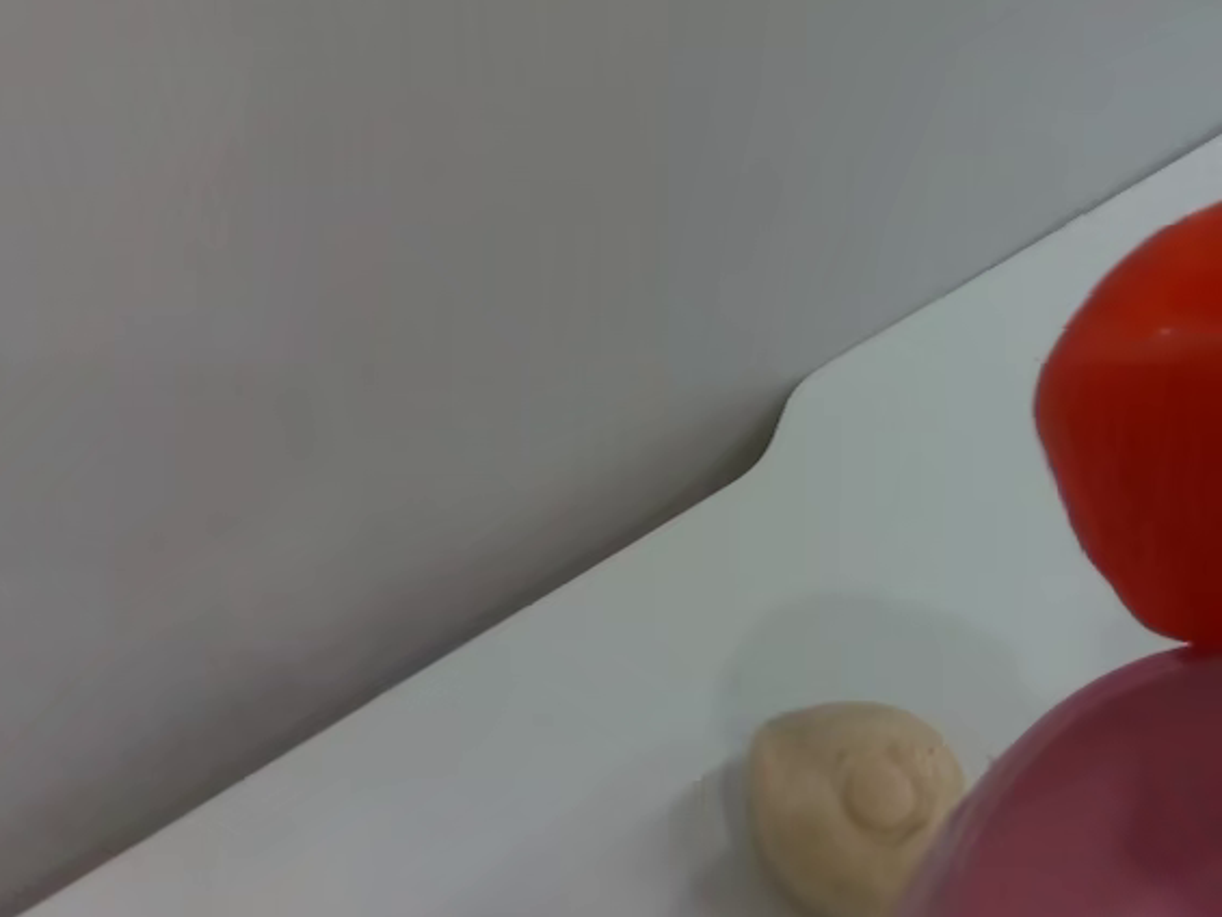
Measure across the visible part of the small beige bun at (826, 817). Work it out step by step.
True span ≈ 5.6 cm
Edge pixels: (783, 889), (893, 708)
Span in pixels = √((893 - 783)² + (889 - 708)²) = 212 px
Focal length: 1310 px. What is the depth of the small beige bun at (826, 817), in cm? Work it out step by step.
Distance from the camera = focal length × true span / span in pixels = 1310 × 5.6 / 212 = 34.6 cm
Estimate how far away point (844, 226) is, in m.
0.459
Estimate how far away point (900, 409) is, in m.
0.492
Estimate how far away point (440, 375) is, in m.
0.379
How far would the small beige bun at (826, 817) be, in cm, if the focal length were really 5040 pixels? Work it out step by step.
Distance from the camera = focal length × true span / span in pixels = 5040 × 5.6 / 212 = 133.1 cm
